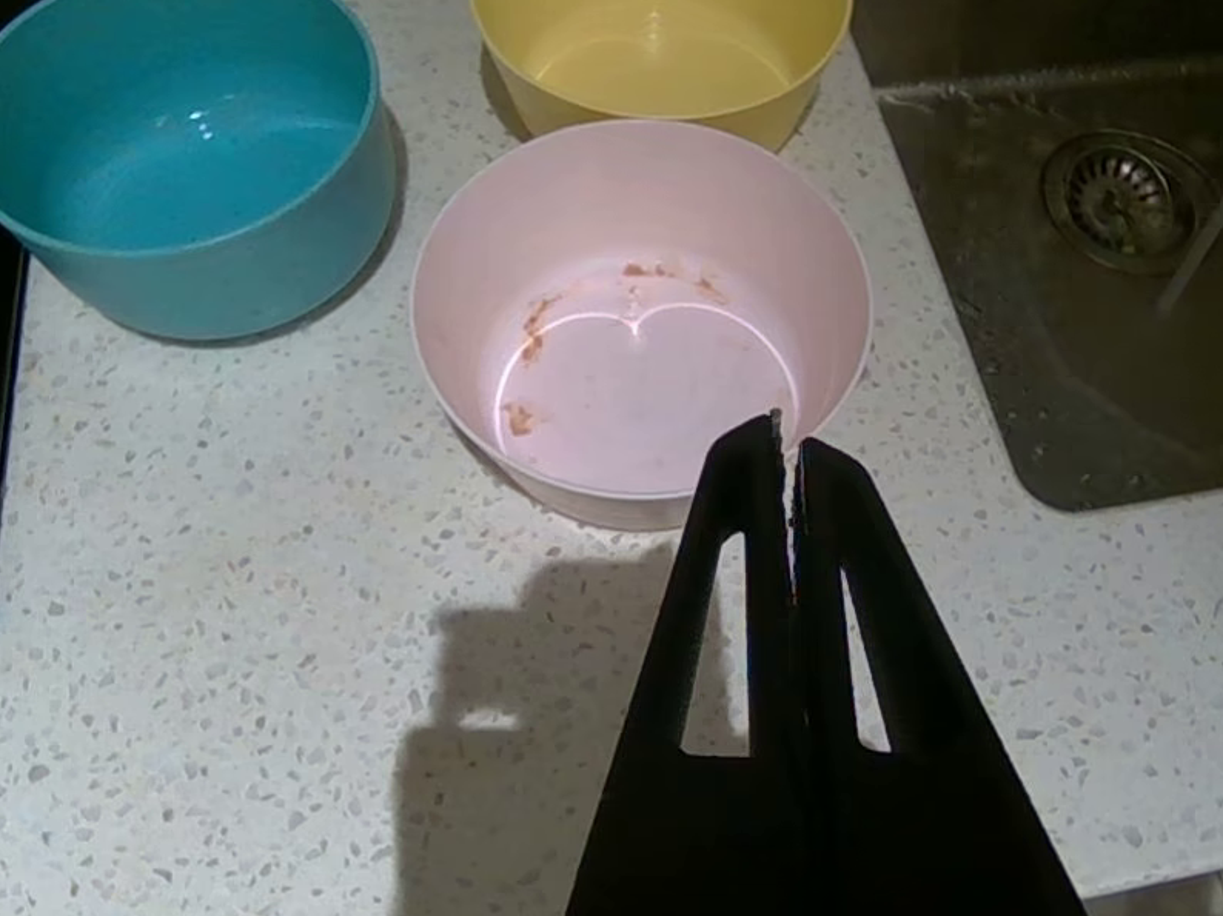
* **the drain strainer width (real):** 4.2 inches
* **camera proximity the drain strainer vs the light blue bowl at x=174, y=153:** the light blue bowl
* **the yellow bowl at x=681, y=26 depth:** 14.4 inches
